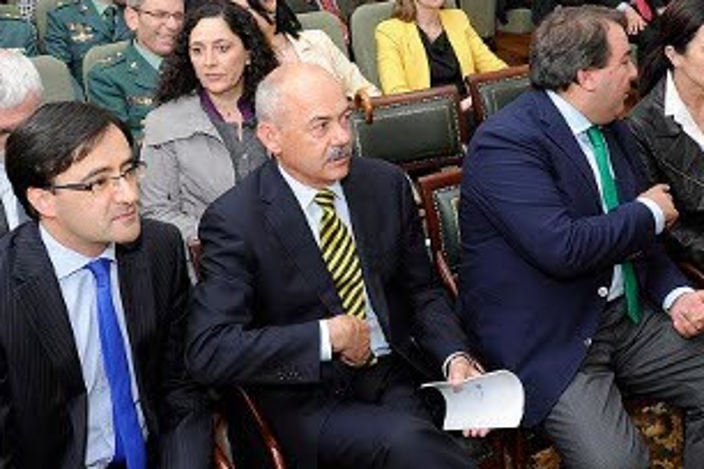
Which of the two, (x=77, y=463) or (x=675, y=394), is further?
(x=675, y=394)

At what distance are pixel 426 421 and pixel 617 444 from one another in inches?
18.9

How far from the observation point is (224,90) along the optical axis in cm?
321

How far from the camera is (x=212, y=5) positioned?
127 inches

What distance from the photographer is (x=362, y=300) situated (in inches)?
97.4

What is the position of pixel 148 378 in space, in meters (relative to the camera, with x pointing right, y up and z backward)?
(-0.43, -0.30, -2.26)

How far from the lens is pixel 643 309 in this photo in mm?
2738

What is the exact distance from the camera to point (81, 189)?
2.02 metres

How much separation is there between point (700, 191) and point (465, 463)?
116cm

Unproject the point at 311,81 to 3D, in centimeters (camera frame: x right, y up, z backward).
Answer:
(-9, 34, -233)

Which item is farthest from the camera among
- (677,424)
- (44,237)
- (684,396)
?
(677,424)

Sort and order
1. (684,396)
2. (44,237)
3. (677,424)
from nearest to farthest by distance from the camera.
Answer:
1. (44,237)
2. (684,396)
3. (677,424)

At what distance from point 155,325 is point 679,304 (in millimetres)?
1305

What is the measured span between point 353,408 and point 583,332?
0.64 metres

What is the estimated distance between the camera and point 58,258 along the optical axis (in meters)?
2.11

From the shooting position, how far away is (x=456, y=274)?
2920 millimetres

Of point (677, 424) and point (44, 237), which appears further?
point (677, 424)

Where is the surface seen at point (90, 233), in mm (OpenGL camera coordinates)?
(-499, 4, -2056)

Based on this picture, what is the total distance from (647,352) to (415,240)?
0.68 metres

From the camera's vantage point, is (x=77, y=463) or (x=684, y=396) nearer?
(x=77, y=463)

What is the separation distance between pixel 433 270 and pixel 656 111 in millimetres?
851

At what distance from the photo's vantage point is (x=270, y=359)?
226 centimetres

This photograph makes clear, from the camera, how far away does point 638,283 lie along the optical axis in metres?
2.74
